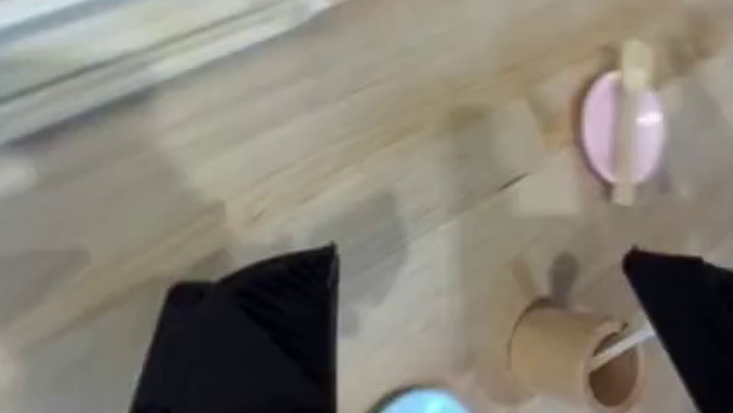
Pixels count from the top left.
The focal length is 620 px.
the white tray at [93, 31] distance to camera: 267 millimeters.
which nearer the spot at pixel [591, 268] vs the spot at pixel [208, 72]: The spot at pixel [208, 72].
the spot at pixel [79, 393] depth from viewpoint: 275 millimeters.
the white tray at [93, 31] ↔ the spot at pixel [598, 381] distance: 343 millimeters.
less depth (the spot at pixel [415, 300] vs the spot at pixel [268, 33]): The spot at pixel [268, 33].
